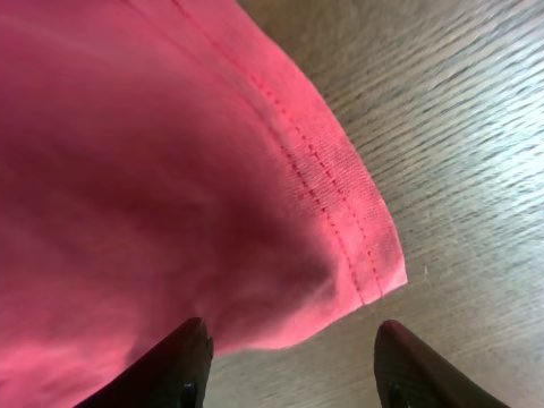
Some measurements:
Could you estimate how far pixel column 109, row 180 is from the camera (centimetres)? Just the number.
10.4
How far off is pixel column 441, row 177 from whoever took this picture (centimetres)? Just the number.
10.2
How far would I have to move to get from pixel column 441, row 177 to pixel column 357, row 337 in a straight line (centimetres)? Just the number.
6.8
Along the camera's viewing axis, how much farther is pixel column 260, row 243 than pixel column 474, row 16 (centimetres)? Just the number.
2.7
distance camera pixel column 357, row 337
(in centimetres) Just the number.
13.6
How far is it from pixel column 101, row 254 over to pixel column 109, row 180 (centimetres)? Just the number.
2.5
